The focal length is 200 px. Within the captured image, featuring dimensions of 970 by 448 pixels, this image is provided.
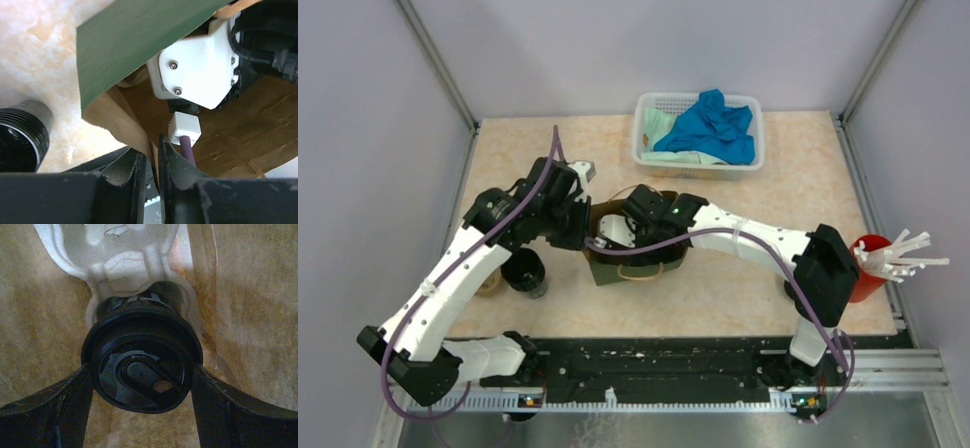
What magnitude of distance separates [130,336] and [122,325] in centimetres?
1.2

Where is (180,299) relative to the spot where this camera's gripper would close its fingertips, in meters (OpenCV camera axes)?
(0.040, -0.063, 0.084)

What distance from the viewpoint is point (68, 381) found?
0.101 meters

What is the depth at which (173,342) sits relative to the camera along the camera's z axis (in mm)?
124

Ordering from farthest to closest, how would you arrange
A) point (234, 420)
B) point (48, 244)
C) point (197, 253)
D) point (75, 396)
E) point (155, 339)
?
point (197, 253) → point (48, 244) → point (155, 339) → point (75, 396) → point (234, 420)

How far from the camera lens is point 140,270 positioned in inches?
8.30

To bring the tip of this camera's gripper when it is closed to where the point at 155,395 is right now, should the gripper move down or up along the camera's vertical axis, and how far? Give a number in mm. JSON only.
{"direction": "down", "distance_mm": 20}

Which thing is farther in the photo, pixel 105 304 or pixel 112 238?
pixel 105 304

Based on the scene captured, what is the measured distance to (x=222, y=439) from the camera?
8.3 centimetres

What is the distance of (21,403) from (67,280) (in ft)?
0.498

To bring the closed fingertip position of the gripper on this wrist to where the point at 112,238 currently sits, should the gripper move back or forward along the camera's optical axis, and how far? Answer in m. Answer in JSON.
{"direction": "forward", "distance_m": 0.042}

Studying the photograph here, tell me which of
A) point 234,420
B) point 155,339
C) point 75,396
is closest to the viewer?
point 234,420

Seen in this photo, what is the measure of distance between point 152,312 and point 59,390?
70mm

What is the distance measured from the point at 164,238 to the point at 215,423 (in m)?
0.177

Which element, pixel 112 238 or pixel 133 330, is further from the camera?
pixel 112 238

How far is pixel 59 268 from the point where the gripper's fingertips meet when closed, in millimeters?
126

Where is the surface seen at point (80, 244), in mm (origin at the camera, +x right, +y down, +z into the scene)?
(-64, -85, 187)

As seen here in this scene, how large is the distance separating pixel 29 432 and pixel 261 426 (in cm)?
6.9

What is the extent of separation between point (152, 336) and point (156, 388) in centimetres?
4.2

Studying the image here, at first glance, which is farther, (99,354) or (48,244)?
(48,244)

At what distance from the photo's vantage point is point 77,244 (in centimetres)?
18.6

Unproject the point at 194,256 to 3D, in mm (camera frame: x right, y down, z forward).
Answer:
(50, -86, 219)

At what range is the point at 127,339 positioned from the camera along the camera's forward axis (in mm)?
122

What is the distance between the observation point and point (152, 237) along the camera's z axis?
0.200 m

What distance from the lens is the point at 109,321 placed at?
0.131 m

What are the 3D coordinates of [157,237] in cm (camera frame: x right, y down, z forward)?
(0.9, -9.8, 20.1)

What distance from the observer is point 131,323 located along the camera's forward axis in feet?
0.423
